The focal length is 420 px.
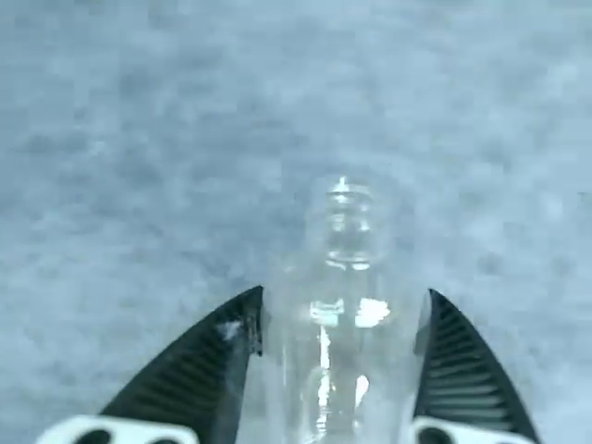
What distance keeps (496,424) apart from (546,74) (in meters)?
0.082

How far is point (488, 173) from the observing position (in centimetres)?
11.4

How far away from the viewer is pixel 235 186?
0.386ft

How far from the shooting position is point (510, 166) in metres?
0.113

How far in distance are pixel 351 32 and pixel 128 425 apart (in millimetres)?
96

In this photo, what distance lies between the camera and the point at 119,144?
0.114 meters

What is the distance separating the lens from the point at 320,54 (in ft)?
0.339

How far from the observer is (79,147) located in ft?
0.377

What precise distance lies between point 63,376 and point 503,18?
17.6 centimetres

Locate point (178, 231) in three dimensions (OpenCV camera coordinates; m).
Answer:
(-0.038, 0.003, 0.124)

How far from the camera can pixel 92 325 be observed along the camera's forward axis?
13.9 cm

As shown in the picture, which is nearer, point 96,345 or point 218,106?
point 218,106

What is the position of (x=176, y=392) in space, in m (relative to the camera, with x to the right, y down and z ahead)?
(-0.026, 0.034, 0.084)

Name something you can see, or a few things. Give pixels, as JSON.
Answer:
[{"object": "clear open-necked bottle", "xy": [339, 240]}]

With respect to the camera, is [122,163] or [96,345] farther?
[96,345]

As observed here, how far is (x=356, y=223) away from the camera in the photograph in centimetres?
12.1
